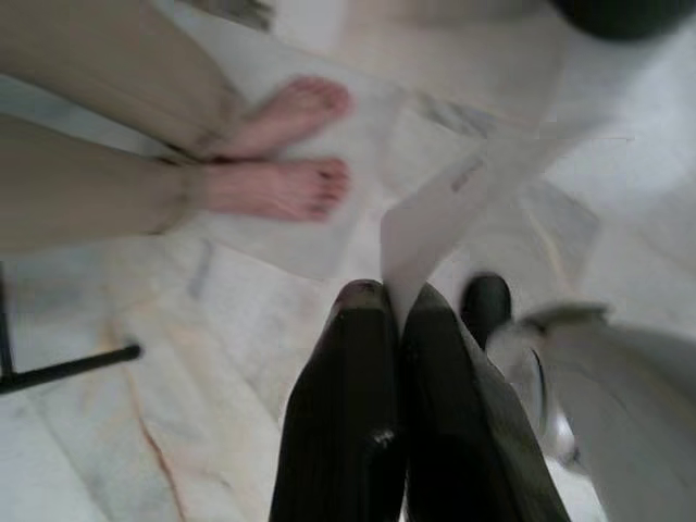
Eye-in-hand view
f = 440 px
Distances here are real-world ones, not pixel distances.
How far is the spot at 359,134 located from the spot at 375,76? Tell me briefly.
=> Somewhere around 3.7 in.
How far is the spot at 233,47 located from the spot at 1,356? Tell me briefly.
=> Somewhere around 22.1 in.
How far is the spot at 107,315 located from the spot at 527,326? Tell me briefly.
=> Somewhere around 28.7 in.
How far does the camera sit from the spot at 375,76? Tell me briefly.
=> 26.8 in, roughly.
depth of the spot at 527,326
Answer in a sentence.
=> It's about 13.0 in away.
How far is the spot at 107,315 from where the picture was taken? Tell me briefly.
=> Approximately 30.9 in.
Which is at less depth: the spot at 233,47 or the spot at 1,356? Tell me briefly.
=> Looks like the spot at 1,356.
How far does the camera sit from the spot at 562,438? Answer in a sentence.
=> The spot at 562,438 sits about 11.3 in away.
